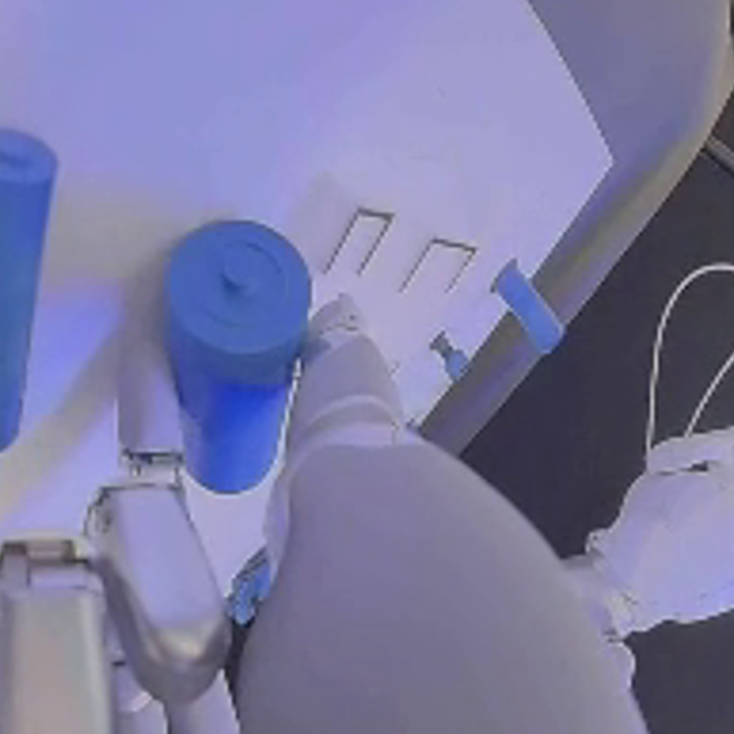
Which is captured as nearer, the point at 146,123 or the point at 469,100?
the point at 146,123

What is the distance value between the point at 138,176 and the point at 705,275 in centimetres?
79.9

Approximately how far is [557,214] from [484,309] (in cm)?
6.8

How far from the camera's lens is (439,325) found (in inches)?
10.66

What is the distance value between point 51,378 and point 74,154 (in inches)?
1.82

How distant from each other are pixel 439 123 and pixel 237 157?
0.075m

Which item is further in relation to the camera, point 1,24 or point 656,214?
point 656,214

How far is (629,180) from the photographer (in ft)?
1.408

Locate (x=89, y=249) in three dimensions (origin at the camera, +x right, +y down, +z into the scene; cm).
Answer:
(-5.4, -2.1, 9.3)

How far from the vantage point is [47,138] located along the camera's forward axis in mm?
73

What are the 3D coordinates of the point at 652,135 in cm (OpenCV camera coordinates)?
(23.5, -15.8, 39.2)

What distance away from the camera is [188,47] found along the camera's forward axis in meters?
0.084

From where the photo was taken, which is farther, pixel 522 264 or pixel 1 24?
pixel 522 264

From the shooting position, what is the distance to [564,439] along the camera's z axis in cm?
79.7

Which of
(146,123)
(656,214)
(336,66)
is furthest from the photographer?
(656,214)

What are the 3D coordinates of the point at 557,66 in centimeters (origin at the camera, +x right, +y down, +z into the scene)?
(7.7, -9.6, 19.3)

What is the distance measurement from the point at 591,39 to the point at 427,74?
109mm

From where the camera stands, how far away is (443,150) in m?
0.171

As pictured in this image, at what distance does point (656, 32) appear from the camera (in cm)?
25.1

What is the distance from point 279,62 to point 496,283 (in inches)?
8.03

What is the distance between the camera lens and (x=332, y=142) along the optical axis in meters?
0.130

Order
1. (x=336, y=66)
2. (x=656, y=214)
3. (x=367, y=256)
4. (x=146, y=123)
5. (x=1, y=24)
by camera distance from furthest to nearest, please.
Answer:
1. (x=656, y=214)
2. (x=367, y=256)
3. (x=336, y=66)
4. (x=146, y=123)
5. (x=1, y=24)

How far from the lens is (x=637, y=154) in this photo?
392 mm
